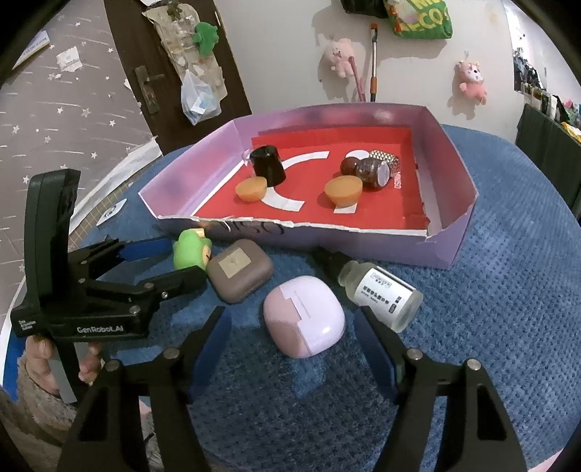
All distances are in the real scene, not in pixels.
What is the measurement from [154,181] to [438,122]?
1.081 feet

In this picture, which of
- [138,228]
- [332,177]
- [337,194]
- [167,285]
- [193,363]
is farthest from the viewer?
[138,228]

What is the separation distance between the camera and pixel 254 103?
1287mm

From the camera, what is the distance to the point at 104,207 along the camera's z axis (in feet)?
1.918

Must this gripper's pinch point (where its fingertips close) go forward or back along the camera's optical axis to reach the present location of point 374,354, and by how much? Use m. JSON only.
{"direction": "back", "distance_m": 0.047}

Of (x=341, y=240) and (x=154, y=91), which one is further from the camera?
(x=154, y=91)

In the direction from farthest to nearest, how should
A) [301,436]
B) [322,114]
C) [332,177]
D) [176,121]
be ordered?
[176,121], [322,114], [332,177], [301,436]

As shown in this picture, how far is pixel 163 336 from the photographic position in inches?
6.33

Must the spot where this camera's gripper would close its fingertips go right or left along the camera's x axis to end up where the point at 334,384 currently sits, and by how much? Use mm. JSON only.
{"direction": "right", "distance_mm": 25}

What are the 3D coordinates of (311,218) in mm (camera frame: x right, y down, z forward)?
(19, -32, 210)

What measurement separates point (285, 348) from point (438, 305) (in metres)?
0.105

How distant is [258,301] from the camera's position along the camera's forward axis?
0.164 metres

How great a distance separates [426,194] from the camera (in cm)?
19.5

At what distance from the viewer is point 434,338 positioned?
112mm

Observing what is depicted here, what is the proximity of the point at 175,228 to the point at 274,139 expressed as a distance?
21.3cm

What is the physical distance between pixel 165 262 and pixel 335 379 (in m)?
0.211

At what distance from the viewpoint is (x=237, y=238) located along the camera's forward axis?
0.200m

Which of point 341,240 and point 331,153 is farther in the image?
point 331,153

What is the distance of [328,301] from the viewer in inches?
5.08

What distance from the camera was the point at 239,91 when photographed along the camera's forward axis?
1.165 m

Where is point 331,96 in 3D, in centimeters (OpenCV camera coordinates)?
(24.7, -94.4, 109.9)

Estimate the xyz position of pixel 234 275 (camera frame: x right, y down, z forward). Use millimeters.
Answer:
(-42, 18, 164)

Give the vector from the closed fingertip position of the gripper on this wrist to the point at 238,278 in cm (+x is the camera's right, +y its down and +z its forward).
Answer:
(-4.0, -1.7, 3.2)

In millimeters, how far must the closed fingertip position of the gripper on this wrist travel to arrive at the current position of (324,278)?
46

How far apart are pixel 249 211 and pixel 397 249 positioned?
0.163m

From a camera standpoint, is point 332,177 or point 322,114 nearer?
point 332,177
